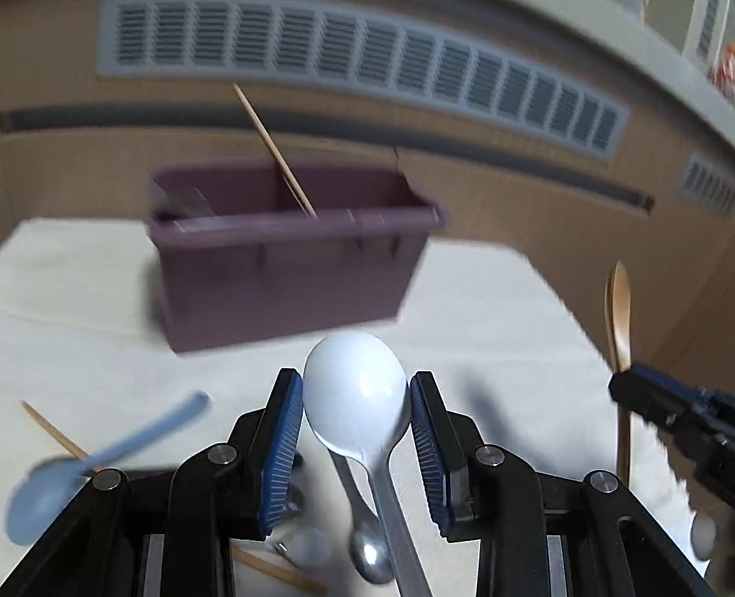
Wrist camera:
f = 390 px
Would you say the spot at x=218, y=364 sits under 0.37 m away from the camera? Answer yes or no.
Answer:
Yes.
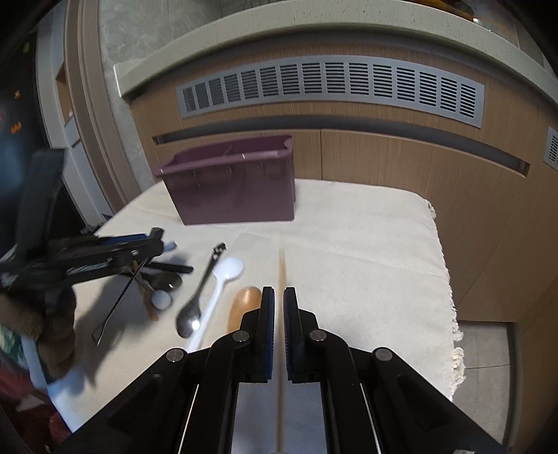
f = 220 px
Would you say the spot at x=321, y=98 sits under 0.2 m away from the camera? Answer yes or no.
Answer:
No.
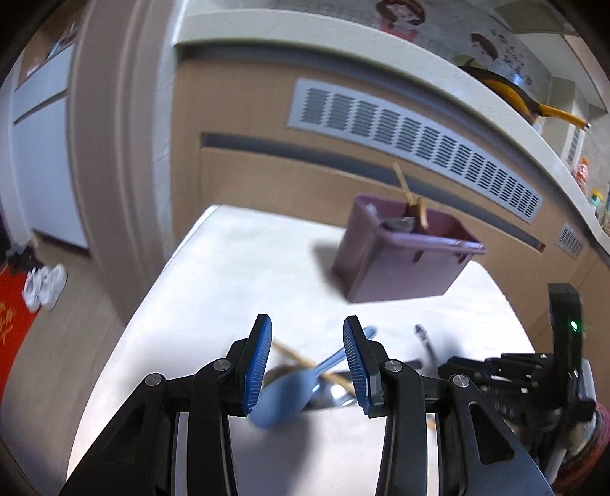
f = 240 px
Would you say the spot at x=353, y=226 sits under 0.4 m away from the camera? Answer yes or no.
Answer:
Yes.
